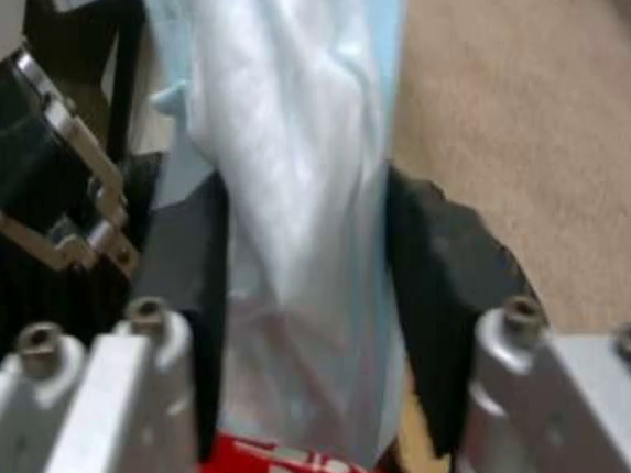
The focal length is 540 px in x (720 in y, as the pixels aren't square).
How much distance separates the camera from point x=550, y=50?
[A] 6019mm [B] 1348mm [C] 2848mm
[B]
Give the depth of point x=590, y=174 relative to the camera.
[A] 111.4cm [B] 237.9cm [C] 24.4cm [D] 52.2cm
[A]
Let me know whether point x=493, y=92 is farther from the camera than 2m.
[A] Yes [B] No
[B]
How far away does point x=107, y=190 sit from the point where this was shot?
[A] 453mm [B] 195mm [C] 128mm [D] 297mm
[B]
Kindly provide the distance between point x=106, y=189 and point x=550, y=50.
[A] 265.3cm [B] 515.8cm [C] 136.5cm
[C]
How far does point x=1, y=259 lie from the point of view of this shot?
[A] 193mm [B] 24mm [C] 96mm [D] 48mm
[A]
